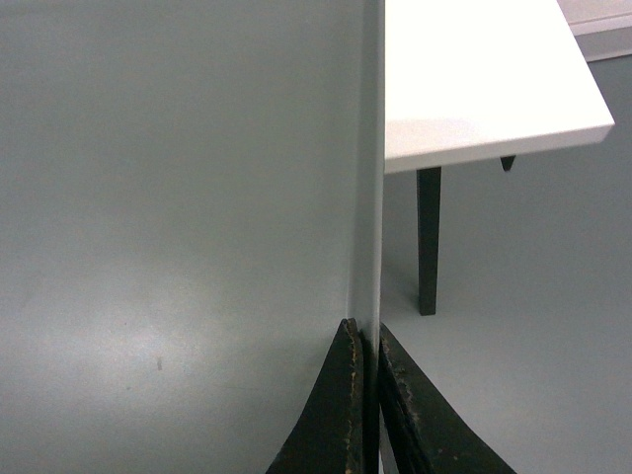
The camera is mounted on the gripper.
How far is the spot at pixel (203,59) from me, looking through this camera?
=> 0.156 metres.
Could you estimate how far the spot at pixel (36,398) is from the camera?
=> 0.113 metres.
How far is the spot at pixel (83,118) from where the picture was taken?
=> 0.152 metres.
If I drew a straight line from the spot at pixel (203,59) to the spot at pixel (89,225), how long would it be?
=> 0.078 metres.
